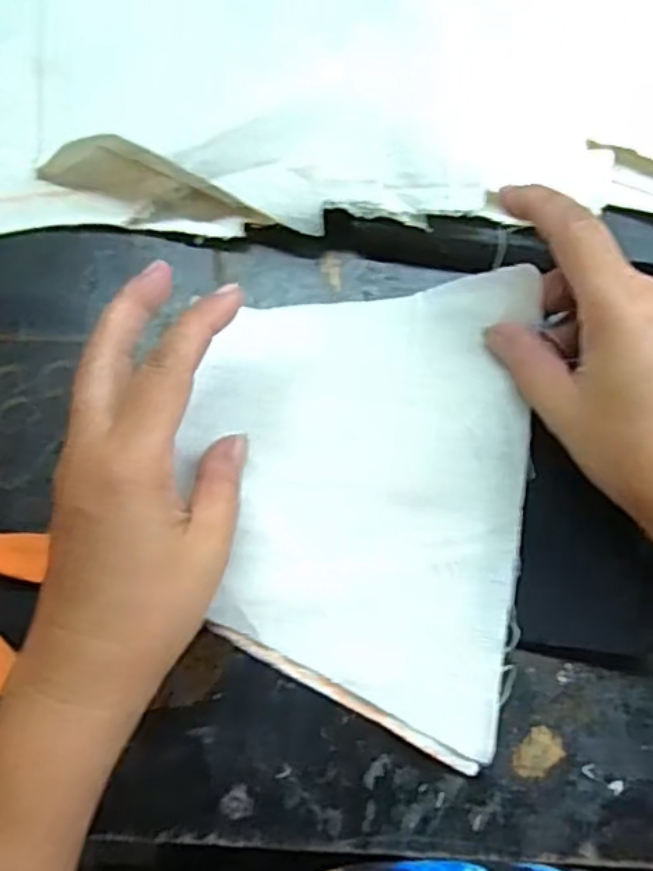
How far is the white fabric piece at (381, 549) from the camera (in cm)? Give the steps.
Edges: (464, 276), (464, 774)
Actual size ~ 21.8 cm
Size in pixels = 774 - 276 = 498 px
Focal length ~ 780 px
Distance = focal length * actual size / size in pixels = 780 * 21.8 / 498 = 34.1 cm
